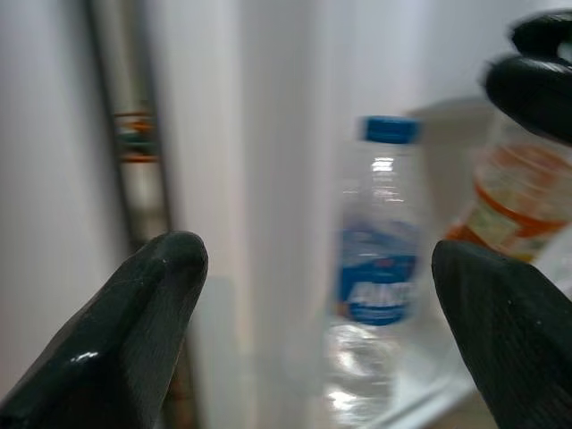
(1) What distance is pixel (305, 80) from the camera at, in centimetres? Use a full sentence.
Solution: The estimated depth of pixel (305, 80) from the camera is 20.3 cm.
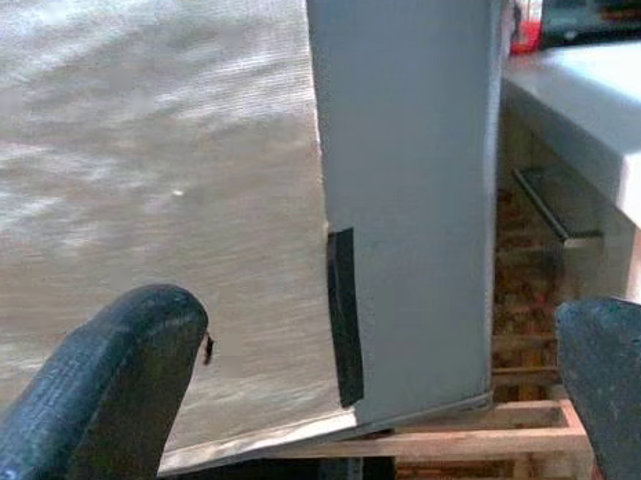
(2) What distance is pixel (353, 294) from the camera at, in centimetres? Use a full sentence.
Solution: The estimated depth of pixel (353, 294) from the camera is 31.3 cm.
